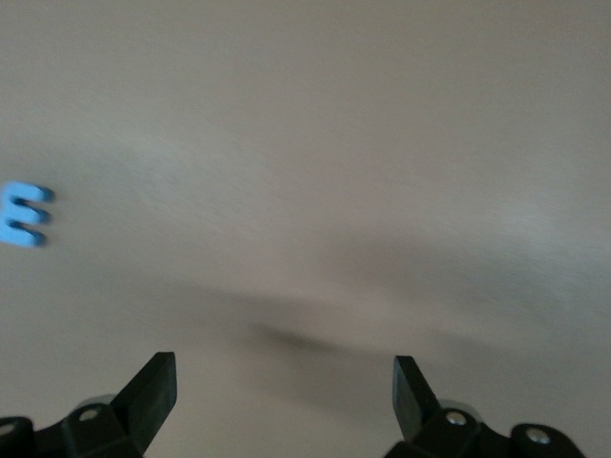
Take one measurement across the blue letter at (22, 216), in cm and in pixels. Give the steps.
Physical span ≈ 3.7 cm
Endpoints: (17, 245), (28, 183)
Span in the image = √((28 - 17)² + (245 - 183)²) = 63 px
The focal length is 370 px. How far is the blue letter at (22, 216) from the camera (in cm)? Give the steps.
Depth = focal length × physical span / span in the image = 370 × 3.7 / 63 = 21.7 cm
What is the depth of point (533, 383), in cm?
21.2
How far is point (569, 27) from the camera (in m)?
0.203
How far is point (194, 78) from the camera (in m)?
0.215
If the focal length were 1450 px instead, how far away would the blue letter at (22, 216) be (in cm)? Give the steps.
Depth = focal length × physical span / span in the image = 1450 × 3.7 / 63 = 85.2 cm
